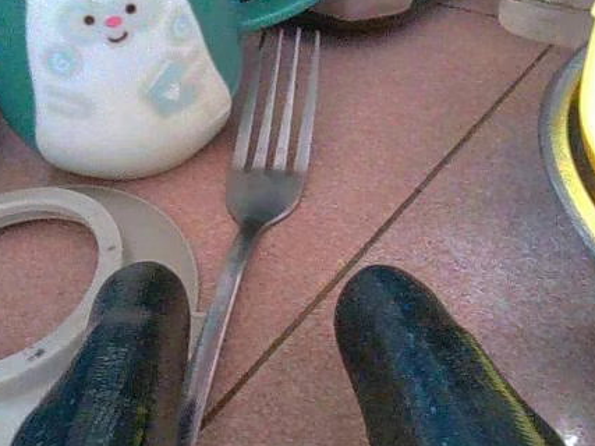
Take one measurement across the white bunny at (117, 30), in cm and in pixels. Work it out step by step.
Real span ~ 4.0 cm
Edges: (28, 58), (189, 8)
Span in pixels = sqrt((189 - 28)**2 + (58 - 8)**2) = 169 px
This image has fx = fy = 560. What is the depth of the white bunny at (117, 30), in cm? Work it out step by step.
Depth = focal length * real span / span in pixels = 560 * 4.0 / 169 = 13.3 cm
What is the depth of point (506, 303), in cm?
13.3
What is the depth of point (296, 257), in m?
0.151
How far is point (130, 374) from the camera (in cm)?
6.9
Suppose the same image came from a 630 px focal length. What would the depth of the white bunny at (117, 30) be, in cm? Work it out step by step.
Depth = focal length * real span / span in pixels = 630 * 4.0 / 169 = 14.9 cm
